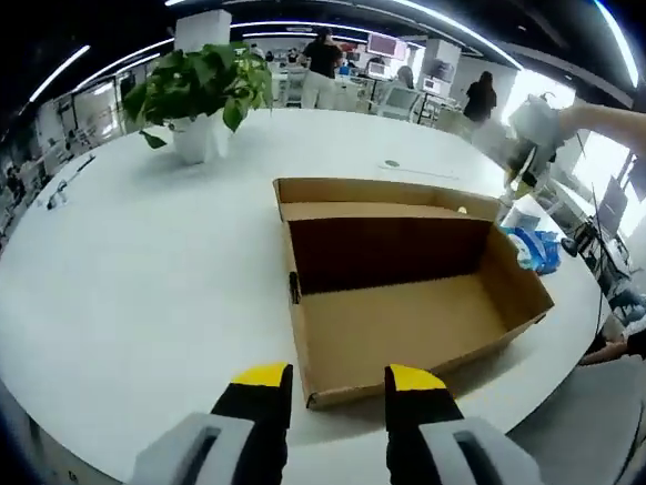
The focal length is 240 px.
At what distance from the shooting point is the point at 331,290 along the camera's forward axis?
0.882 ft

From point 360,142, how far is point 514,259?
544mm

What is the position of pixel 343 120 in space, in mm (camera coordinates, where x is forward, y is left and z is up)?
(831, -73, 482)

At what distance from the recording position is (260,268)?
11.29 inches

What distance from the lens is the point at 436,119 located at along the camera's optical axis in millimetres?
3134

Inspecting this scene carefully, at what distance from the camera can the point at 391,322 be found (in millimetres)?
244

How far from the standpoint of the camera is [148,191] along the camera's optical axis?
396 mm

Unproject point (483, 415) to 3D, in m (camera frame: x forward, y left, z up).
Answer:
(0.159, -0.175, -0.191)

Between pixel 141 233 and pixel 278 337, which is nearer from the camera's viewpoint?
pixel 278 337

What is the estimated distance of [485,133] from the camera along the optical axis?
2372mm

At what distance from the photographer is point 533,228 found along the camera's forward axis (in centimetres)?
40.6

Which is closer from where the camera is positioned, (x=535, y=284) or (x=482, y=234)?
(x=535, y=284)

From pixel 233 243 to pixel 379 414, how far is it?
10.88 inches

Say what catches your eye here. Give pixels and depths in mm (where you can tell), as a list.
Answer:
- brown cardboard shoe box [401,302]: 265 mm
- round white table [118,258]
- potted plant [201,91]: 335 mm
- blue pack [532,246]: 334 mm

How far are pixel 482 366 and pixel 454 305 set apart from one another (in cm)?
9.2

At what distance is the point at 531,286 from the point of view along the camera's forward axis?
0.205 meters

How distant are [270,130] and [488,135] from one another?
3.081m

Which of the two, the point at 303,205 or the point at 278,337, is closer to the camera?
the point at 278,337
